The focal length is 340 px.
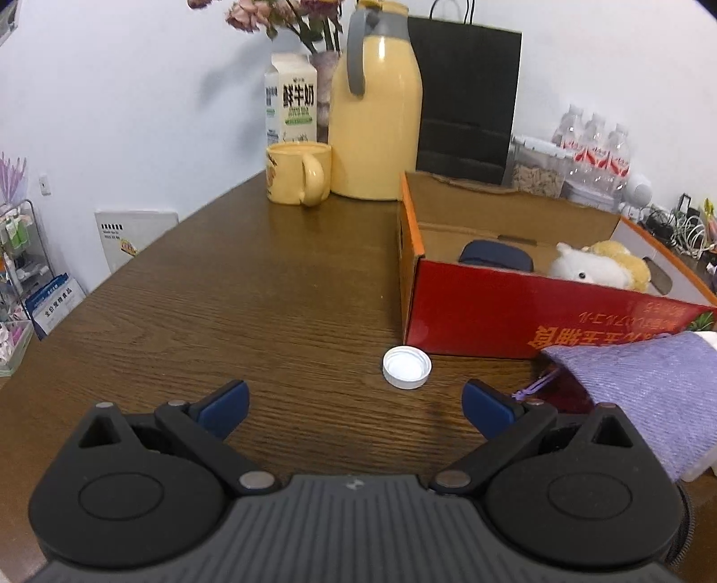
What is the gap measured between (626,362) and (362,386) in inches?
6.38

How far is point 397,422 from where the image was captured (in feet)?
0.582

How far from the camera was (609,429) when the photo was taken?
0.239 ft

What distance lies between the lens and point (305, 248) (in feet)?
1.126

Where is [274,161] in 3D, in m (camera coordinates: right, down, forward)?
(-0.112, -0.190, 0.422)

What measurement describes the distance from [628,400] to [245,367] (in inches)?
8.98

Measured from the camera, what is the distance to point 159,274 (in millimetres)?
291

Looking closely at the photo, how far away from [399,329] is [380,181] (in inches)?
11.61

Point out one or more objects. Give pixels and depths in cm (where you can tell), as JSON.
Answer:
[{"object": "milk carton", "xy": [291, 103], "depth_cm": 48.5}, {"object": "purple cloth", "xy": [641, 390]}, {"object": "yellow mug", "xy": [297, 172], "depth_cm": 41.9}, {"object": "yellow thermos", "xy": [376, 117], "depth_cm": 41.2}, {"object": "box", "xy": [471, 309], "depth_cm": 19.3}, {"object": "white cap", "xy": [407, 367], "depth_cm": 20.0}]

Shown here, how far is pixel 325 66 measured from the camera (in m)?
0.474

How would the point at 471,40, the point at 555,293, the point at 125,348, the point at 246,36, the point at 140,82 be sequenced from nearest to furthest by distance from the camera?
1. the point at 555,293
2. the point at 125,348
3. the point at 471,40
4. the point at 246,36
5. the point at 140,82

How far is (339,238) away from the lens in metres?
0.367

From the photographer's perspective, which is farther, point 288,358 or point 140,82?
point 140,82

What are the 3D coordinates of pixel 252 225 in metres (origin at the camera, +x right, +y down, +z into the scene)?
(-0.128, -0.092, 0.392)

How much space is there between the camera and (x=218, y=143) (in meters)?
0.719

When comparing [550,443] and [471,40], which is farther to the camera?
[471,40]

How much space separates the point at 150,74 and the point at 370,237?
2.688ft

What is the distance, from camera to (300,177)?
0.422 meters
